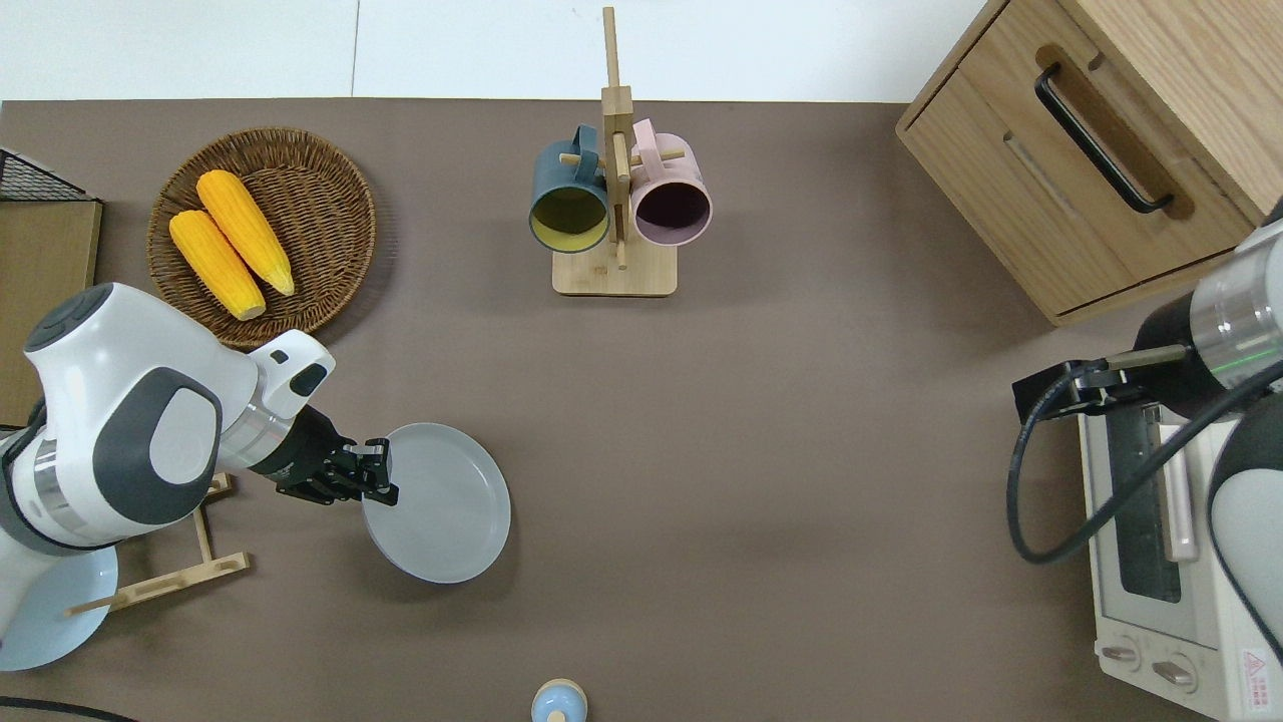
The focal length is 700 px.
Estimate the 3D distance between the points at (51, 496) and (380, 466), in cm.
26.7
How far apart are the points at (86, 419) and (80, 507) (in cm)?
5.7
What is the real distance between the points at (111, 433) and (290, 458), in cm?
17.5
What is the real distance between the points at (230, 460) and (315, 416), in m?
0.08
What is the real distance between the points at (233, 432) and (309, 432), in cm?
7.3
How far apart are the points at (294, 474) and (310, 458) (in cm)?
2.0
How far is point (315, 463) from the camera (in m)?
0.64
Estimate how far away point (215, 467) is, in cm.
50.7
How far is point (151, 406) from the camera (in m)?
0.47
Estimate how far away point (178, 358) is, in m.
0.52
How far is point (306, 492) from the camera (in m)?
0.71
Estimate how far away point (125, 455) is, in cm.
45.2
